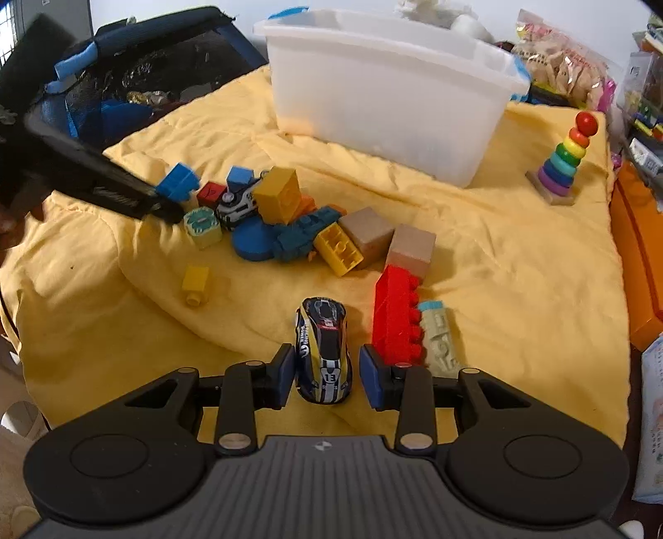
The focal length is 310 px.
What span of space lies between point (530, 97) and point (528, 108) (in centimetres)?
8.4

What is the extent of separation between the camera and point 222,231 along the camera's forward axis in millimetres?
227

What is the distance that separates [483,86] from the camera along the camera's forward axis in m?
0.189

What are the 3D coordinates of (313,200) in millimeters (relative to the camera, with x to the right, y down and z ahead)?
(-13, -62, 233)

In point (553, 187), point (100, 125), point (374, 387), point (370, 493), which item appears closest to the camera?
point (370, 493)

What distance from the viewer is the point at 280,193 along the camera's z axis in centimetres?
19.7

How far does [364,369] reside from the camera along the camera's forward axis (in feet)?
0.387

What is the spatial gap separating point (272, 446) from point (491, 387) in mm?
64

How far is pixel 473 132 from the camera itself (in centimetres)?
23.1

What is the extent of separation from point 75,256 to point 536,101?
694mm

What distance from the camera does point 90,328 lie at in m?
0.163

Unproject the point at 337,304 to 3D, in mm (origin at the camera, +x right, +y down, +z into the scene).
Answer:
(4, 12, 155)

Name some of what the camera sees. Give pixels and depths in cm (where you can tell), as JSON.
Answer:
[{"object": "red brick", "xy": [395, 320], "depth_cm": 16.5}, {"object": "white plastic bin", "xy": [390, 92], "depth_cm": 23.5}, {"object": "small yellow brick", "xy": [194, 283], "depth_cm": 18.2}, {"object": "rainbow ring stacker", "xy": [563, 161]}, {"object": "dark mesh bag", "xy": [136, 87]}]

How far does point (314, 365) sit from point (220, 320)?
7.6 centimetres

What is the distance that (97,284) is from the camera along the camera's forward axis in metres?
0.184

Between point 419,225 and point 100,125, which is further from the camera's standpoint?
point 100,125

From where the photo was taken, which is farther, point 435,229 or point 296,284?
point 435,229

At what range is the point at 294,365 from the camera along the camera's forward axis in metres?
0.130
